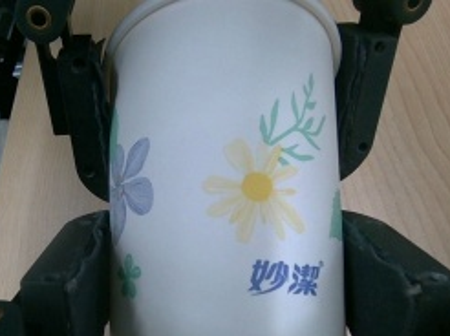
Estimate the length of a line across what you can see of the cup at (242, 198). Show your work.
Real span ≈ 4.6 cm
Endpoints: (110, 200), (339, 197)
Span in pixels = √((339 - 110)² + (200 - 197)²) = 229 px
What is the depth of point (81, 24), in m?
0.285
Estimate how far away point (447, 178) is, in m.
0.198
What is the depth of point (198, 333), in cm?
6.9
